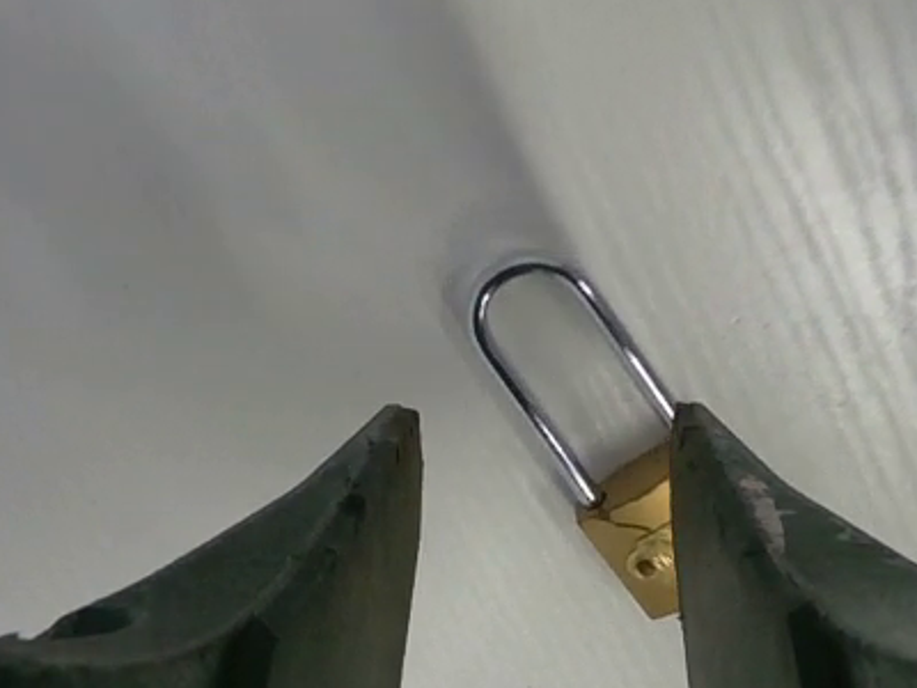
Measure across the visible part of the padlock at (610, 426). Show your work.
True size: about 2.4 cm
Edges: (554, 459), (668, 394)
Apparent size = sqrt((668 - 554)^2 + (459 - 394)^2) = 131 px
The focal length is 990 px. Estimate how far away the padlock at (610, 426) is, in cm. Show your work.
Depth = focal length * true size / apparent size = 990 * 2.4 / 131 = 18.1 cm
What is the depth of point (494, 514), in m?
0.19
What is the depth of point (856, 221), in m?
0.17
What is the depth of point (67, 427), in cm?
18.2
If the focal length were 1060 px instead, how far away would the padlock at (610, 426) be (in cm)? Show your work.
Depth = focal length * true size / apparent size = 1060 * 2.4 / 131 = 19.4 cm
